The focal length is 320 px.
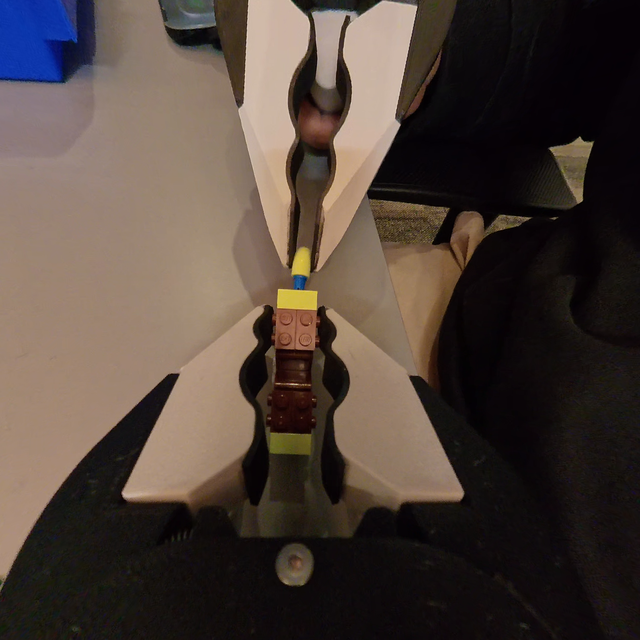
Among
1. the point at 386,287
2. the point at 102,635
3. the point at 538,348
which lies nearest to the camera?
the point at 102,635

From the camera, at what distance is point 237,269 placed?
18.8 centimetres

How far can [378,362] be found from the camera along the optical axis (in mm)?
101

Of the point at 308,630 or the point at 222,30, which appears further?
the point at 222,30

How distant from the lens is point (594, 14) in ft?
0.810

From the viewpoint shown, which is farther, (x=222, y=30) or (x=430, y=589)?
(x=222, y=30)

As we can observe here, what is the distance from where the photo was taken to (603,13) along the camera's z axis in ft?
0.802

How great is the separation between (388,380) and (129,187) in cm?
19.4

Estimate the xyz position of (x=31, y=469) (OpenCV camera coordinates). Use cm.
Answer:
(-12.1, 6.3, 12.4)

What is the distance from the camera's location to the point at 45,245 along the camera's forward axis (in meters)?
0.167

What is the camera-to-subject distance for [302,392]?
12.2cm

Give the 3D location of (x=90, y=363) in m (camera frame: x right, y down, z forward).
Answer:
(-0.110, 0.021, 0.147)

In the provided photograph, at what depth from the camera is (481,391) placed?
0.580 ft

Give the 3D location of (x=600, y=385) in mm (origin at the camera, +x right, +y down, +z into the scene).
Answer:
(110, 27, 133)

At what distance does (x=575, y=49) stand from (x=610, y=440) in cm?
28.1

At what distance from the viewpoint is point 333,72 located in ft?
0.530

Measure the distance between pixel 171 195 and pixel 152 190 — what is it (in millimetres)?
11

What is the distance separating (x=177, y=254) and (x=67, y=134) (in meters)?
0.109

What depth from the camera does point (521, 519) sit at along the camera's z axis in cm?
6.0

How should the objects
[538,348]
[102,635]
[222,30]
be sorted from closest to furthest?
[102,635] → [222,30] → [538,348]

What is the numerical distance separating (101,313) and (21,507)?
0.089 metres

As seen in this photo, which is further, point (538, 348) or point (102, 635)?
point (538, 348)

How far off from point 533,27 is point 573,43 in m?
0.034
